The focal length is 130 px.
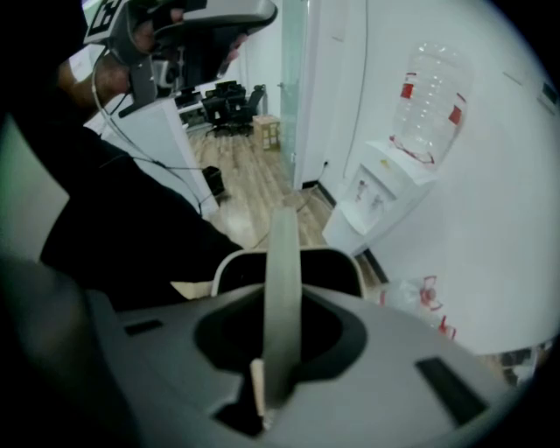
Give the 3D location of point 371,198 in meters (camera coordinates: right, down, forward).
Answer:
(0.414, -0.113, 0.531)

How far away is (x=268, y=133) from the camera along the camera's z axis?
5.810 ft

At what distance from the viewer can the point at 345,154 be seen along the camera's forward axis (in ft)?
3.019

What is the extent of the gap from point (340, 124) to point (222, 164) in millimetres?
1607

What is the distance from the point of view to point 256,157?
1.822 meters

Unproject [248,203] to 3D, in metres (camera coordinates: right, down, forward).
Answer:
(-0.324, -0.195, 1.302)

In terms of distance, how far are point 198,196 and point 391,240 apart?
152.4 centimetres

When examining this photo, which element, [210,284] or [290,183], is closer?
[210,284]

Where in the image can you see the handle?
(283, 281)

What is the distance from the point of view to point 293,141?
1.094 metres

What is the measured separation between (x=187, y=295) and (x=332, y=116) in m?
1.814

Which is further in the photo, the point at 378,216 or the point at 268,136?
the point at 268,136

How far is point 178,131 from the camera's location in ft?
2.036

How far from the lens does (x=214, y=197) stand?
1.351 meters

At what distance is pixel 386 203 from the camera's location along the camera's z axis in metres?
0.458

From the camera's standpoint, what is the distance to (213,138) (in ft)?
7.868

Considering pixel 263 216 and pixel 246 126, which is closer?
pixel 263 216

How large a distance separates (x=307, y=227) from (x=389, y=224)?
2.211ft
